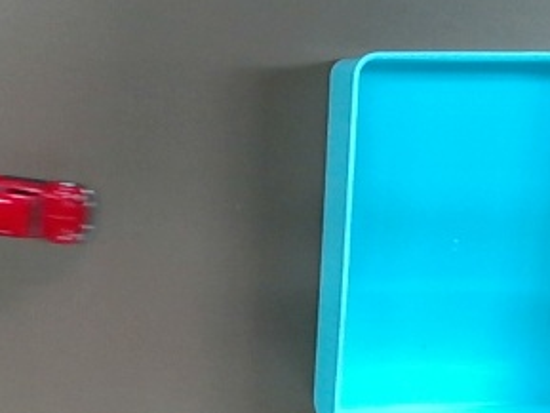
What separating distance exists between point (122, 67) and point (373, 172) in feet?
0.706

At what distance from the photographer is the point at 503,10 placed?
58.8 cm

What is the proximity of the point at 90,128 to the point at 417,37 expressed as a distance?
26.1 cm

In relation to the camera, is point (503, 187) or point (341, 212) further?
point (503, 187)

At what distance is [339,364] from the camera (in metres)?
0.540

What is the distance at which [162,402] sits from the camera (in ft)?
2.040

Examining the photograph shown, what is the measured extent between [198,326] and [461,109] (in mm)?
273

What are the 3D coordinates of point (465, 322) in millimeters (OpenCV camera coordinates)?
(158, 98, 649)

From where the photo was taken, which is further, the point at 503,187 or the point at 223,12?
the point at 503,187

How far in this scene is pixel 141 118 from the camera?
56.2 centimetres

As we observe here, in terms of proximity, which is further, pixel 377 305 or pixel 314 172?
pixel 377 305

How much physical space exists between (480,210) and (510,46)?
131mm

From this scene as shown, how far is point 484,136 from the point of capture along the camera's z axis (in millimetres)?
612

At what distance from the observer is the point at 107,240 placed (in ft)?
1.905

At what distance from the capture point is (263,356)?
2.053 ft

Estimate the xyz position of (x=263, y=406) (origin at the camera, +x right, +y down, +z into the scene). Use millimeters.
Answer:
(-11, 171, 637)

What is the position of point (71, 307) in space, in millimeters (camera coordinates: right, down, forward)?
(-167, 83, 589)

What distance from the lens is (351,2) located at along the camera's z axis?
56.7 centimetres

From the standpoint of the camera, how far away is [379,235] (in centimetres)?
61.8

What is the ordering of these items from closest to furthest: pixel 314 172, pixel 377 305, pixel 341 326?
1. pixel 341 326
2. pixel 314 172
3. pixel 377 305

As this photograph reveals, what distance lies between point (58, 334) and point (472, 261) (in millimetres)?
349

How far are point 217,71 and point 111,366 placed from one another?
25.9 centimetres

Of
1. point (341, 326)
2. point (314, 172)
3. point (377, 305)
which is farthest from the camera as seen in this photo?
point (377, 305)
